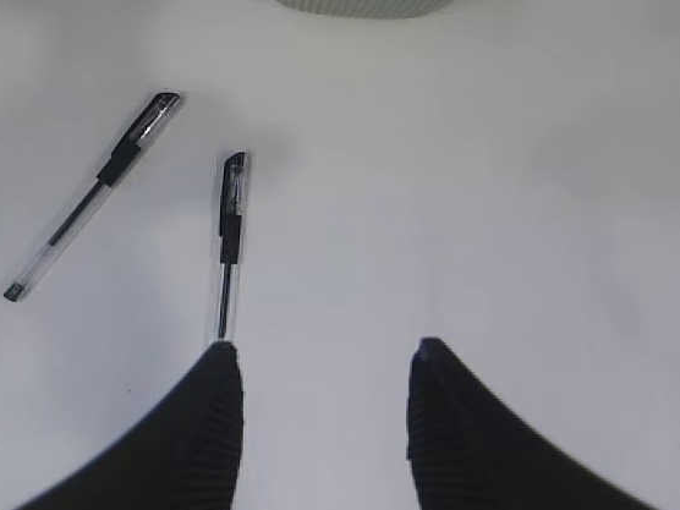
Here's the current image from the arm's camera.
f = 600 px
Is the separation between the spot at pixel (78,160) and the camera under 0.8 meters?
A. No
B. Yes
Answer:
B
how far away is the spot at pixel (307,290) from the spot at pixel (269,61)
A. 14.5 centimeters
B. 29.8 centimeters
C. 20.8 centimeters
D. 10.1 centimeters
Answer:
A
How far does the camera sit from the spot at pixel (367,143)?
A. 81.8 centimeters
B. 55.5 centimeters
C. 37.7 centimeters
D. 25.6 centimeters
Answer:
C
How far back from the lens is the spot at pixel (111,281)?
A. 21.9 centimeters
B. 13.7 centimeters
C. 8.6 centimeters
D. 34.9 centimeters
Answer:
D
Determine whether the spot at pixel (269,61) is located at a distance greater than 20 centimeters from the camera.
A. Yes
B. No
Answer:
A
